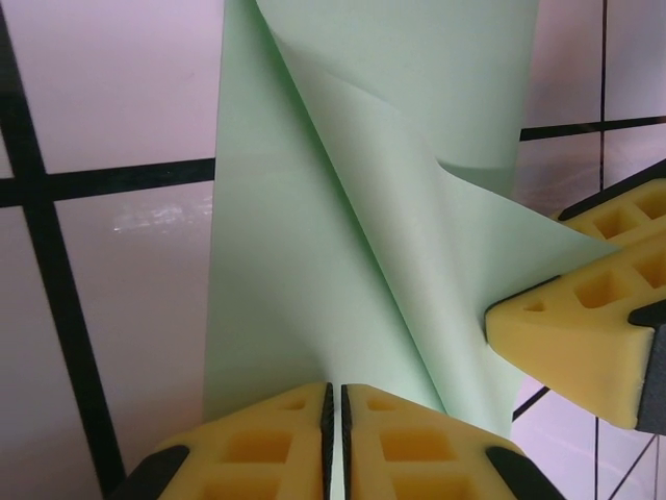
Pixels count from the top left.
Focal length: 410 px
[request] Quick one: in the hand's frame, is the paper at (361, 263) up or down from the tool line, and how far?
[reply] 27 millimetres up
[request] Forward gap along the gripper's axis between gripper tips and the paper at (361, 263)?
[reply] approximately 17 millimetres
